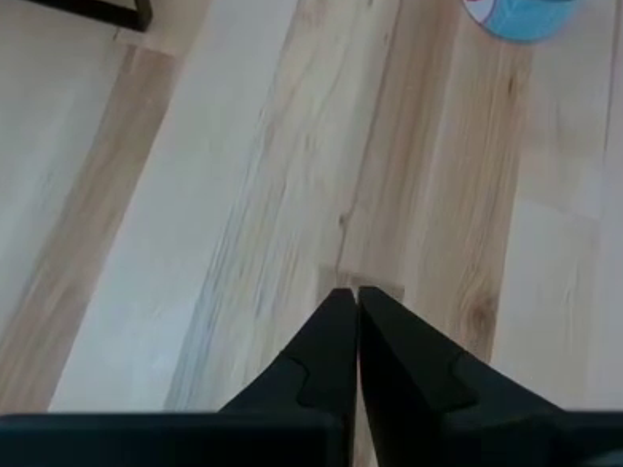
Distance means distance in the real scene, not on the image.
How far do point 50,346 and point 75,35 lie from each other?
0.502ft

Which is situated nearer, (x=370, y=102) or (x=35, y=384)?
(x=35, y=384)

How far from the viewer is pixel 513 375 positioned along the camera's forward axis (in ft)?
0.752

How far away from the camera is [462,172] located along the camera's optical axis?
0.836 ft

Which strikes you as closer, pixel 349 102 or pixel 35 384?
pixel 35 384

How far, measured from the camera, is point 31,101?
244 millimetres

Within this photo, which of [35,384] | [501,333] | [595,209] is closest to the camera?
[35,384]

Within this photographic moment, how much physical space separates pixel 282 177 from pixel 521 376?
140mm

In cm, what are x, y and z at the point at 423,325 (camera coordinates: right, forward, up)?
(1.8, 8.5, -1.5)

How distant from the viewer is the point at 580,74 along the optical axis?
27.9 cm

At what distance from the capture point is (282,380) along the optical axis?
66 millimetres

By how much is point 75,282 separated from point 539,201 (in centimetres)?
22.0

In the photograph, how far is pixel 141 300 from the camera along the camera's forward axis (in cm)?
22.3

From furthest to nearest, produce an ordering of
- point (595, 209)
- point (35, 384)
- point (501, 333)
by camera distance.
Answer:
point (595, 209) → point (501, 333) → point (35, 384)

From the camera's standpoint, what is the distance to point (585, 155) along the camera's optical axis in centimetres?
26.4

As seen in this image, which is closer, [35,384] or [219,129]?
[35,384]

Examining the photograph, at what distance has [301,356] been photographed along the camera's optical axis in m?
0.074

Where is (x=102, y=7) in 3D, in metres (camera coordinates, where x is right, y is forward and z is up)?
(-0.107, 0.259, 0.116)

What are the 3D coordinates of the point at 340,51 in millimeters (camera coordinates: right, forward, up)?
(15, 268, 95)

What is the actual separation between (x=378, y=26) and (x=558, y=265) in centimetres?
15.3

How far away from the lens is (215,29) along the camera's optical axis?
0.869 feet

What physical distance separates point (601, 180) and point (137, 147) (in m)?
0.231

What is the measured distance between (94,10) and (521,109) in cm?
22.7
